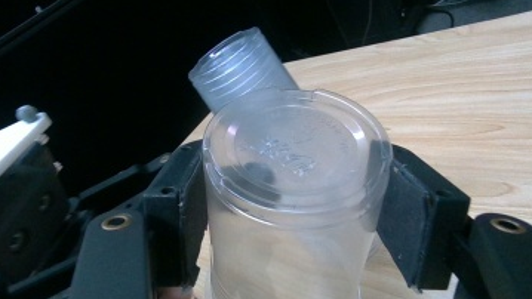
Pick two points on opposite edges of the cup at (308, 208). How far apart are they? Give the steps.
Physical size: about 4.6 cm
Opposite edges: (208, 208), (380, 208)
Size in pixels = 380 - 208 = 172 px
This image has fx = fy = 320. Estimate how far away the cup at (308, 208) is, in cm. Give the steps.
Depth = focal length * physical size / size in pixels = 320 * 4.6 / 172 = 8.6 cm
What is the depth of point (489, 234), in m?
0.06
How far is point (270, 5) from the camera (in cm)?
150.2
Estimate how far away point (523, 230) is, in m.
0.07
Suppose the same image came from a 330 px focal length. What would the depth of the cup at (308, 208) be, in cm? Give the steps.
Depth = focal length * physical size / size in pixels = 330 * 4.6 / 172 = 8.8 cm
